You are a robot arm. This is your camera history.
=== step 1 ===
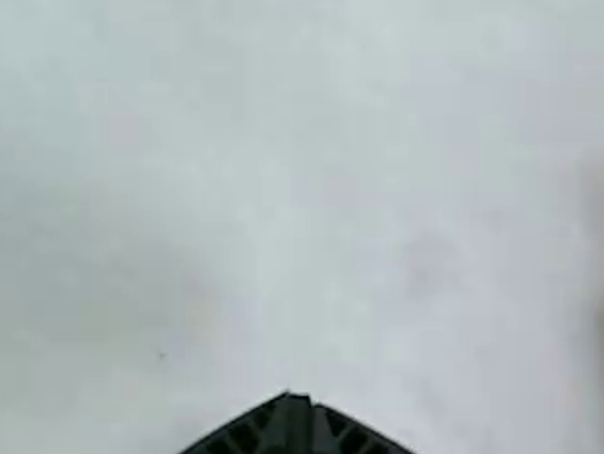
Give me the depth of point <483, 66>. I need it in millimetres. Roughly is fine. 141mm
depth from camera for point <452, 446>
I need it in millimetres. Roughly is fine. 151mm
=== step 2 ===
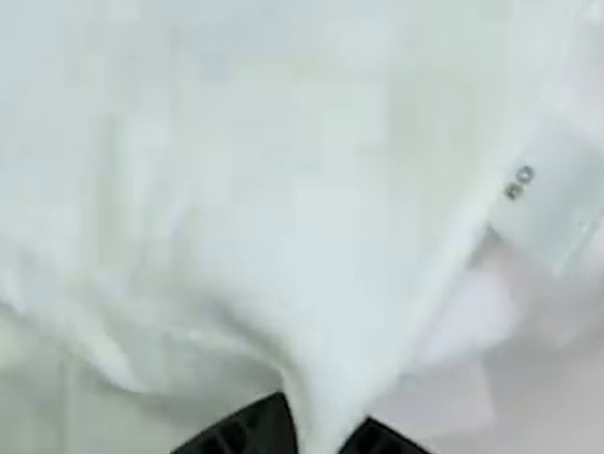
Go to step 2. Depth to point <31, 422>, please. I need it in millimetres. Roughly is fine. 233mm
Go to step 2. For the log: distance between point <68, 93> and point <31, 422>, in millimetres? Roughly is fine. 89mm
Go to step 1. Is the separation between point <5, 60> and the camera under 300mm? yes
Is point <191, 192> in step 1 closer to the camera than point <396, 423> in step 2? yes
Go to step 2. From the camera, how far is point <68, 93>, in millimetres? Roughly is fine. 202mm
